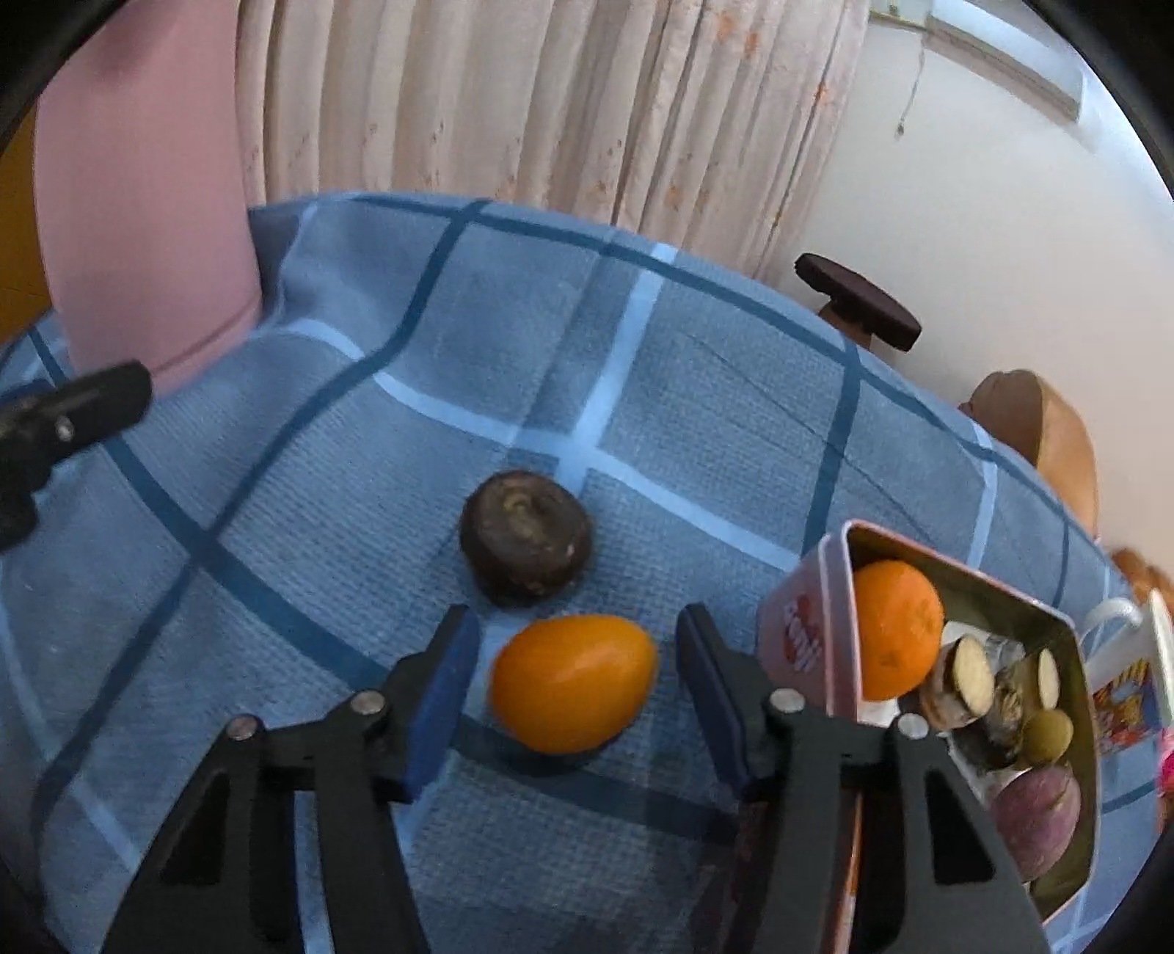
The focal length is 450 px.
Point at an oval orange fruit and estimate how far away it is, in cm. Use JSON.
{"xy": [573, 683], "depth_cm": 9.4}
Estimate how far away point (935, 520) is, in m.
0.168
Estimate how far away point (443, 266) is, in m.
0.195
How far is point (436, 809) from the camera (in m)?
0.090
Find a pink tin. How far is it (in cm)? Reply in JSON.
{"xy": [837, 624], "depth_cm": 9.9}
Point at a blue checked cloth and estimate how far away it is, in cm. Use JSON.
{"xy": [661, 412], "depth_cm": 18.0}
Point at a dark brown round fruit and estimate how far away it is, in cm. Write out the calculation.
Position in the image: (525, 539)
Edges: (483, 482), (562, 589)
Span in pixels = sqrt((562 - 483)**2 + (589 - 482)**2) = 133 px
Physical span ~ 3.8 cm
Distance from the camera = focal length * physical span / span in pixels = 450 * 3.8 / 133 = 12.9 cm
